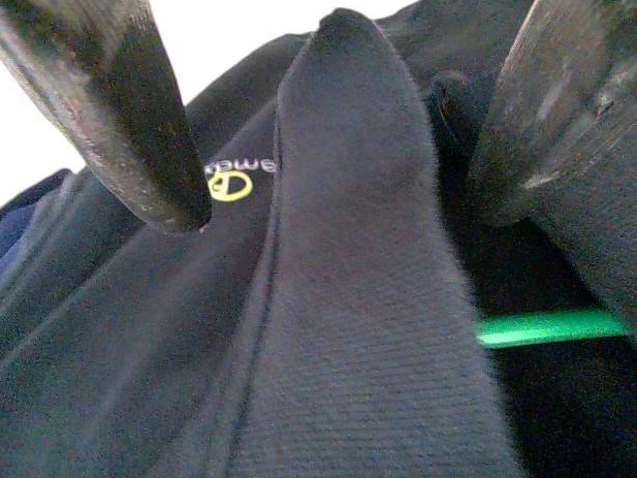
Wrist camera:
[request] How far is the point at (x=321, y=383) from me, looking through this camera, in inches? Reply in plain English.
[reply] The range from the camera to the point at (x=321, y=383) is 3 in.
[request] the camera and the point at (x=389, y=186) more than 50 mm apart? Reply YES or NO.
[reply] YES
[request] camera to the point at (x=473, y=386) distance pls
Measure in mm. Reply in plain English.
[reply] The point at (x=473, y=386) sits 61 mm from the camera.
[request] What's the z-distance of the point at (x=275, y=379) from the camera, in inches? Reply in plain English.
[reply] The point at (x=275, y=379) is at a depth of 3 in.
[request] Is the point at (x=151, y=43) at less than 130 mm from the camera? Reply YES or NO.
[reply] YES
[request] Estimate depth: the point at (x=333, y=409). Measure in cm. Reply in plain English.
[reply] The distance between the lens and the point at (x=333, y=409) is 6 cm.
